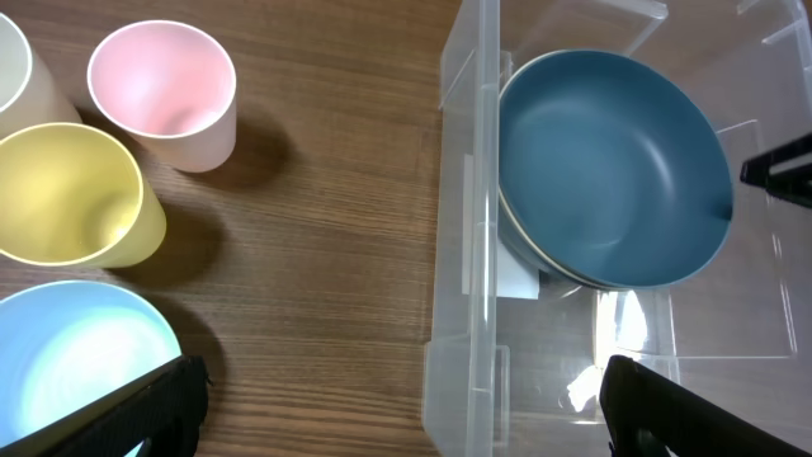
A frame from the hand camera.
Input: Moving sideways, through which edge could the pale blue bowl at column 89, row 338 leave the frame after the shorter trip: left or right?
Output: left
Input: If air were blown at the pale blue bowl at column 89, row 338 from the photo's middle outward, which way would the pale blue bowl at column 89, row 338 be pushed, right or left?
Output: left
